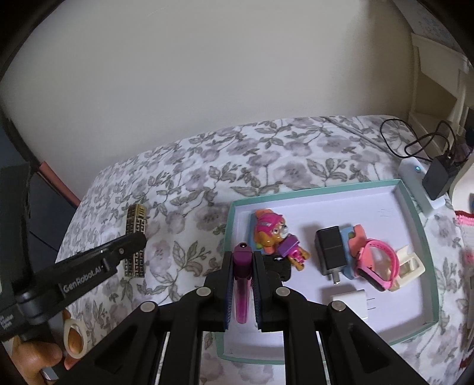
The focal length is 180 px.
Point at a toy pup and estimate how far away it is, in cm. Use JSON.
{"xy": [272, 237], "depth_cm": 21.3}
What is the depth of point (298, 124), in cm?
40.2
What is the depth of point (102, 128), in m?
0.552
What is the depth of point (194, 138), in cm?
52.0
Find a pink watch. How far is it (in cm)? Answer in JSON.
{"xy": [382, 285], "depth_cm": 14.0}
